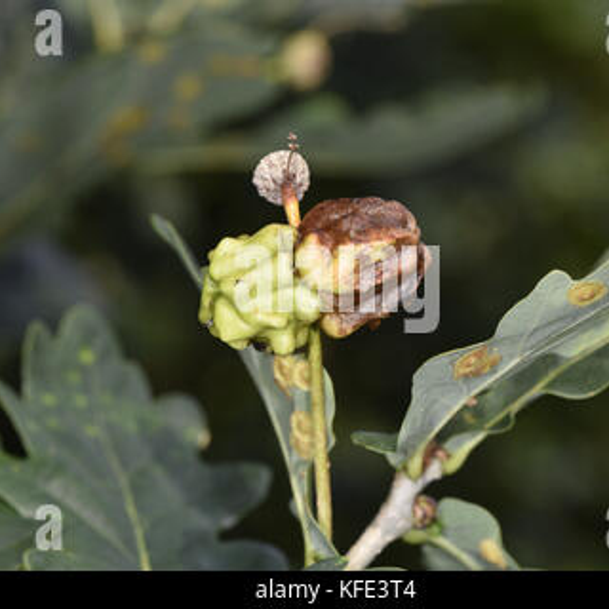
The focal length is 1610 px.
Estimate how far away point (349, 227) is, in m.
0.183
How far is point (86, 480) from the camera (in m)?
0.241
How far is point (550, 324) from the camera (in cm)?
19.0
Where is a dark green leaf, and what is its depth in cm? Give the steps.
Position in the image: (120, 461)
Edge pixels: (25, 370), (276, 568)
Size in pixels = sqrt((276 - 25)^2 + (568 - 370)^2) = 320 px
True size ≈ 4.9 cm
Distance from the camera = focal length * true size / size in pixels = 1610 * 4.9 / 320 = 24.7 cm
